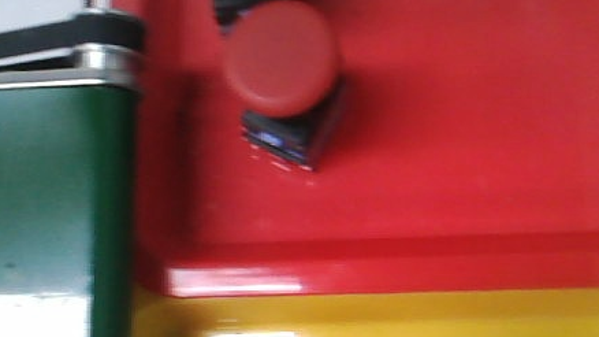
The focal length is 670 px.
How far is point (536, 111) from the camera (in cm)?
28.1
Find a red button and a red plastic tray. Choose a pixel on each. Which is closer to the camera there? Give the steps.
Red button: pixel (282, 62), depth ~ 21.4 cm
Red plastic tray: pixel (538, 136), depth ~ 27.9 cm
Compare the depths: 21.4 < 27.9
Answer: red button
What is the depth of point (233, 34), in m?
0.218
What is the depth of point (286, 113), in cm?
21.7
